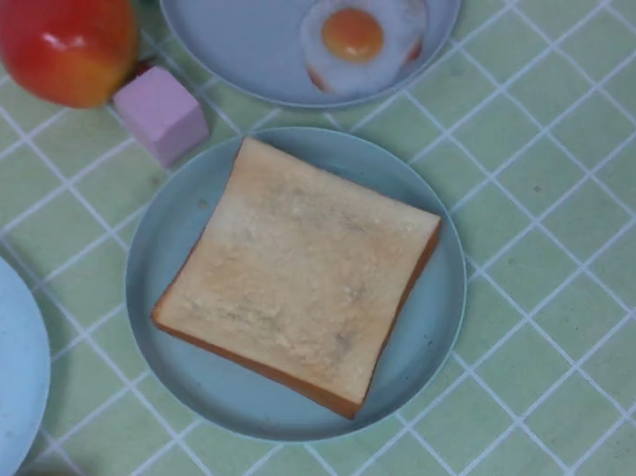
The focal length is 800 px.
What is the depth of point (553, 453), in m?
0.458
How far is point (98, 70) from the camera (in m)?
0.453
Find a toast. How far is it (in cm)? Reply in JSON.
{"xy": [285, 295], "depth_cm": 43.1}
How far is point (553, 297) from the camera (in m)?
0.495
